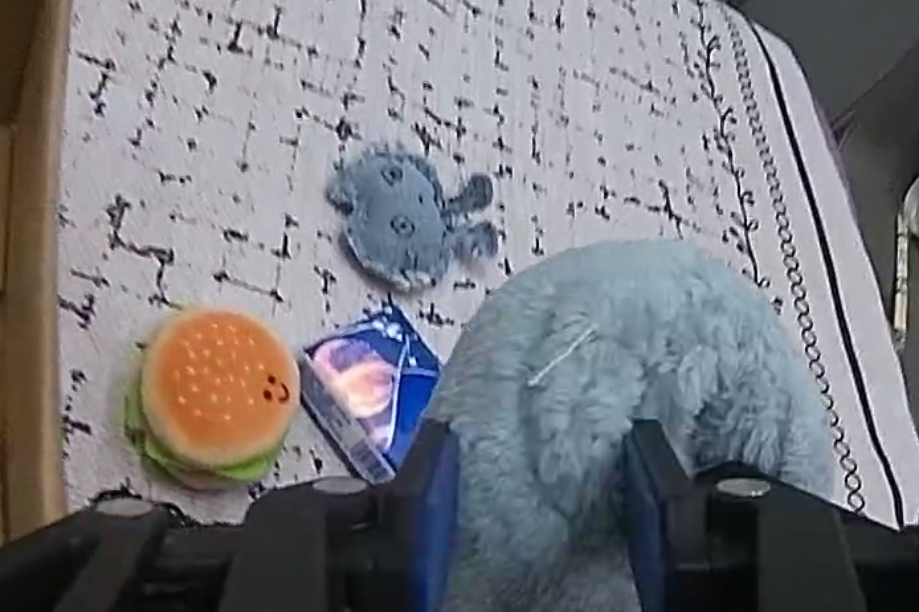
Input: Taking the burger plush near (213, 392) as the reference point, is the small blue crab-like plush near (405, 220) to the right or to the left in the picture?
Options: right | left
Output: right
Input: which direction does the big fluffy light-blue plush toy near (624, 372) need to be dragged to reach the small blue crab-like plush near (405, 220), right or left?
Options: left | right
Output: left
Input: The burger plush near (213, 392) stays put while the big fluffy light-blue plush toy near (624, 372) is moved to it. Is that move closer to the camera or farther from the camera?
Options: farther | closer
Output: farther
